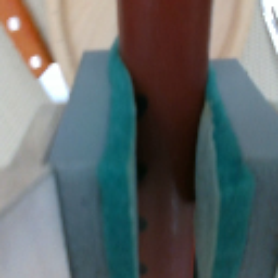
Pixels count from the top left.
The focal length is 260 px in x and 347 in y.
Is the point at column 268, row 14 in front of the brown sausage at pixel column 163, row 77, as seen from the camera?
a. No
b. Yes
a
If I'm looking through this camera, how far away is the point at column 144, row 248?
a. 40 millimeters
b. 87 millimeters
b
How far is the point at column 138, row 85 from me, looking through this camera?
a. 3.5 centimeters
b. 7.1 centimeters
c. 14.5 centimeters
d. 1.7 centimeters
b
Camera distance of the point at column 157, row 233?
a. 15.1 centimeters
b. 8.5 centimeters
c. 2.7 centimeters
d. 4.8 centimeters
b
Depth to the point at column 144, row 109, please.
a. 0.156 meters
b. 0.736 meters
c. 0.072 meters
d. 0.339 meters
c
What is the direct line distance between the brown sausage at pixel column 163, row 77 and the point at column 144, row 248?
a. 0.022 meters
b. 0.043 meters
b
